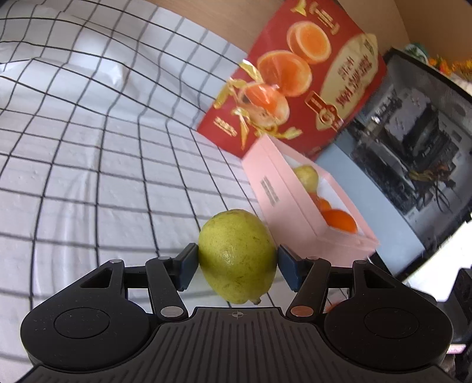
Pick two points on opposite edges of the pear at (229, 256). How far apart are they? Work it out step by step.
Physical size ~ 4.6 cm
Opposite edges: (198, 256), (276, 256)
Size in pixels = 276 - 198 = 78 px
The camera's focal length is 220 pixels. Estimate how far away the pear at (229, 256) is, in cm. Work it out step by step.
Distance = focal length * physical size / size in pixels = 220 * 4.6 / 78 = 13.0 cm
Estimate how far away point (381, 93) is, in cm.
39.3
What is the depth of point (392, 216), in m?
0.34
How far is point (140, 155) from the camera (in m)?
0.23
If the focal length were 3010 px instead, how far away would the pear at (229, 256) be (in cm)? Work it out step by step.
Distance = focal length * physical size / size in pixels = 3010 * 4.6 / 78 = 177.5 cm
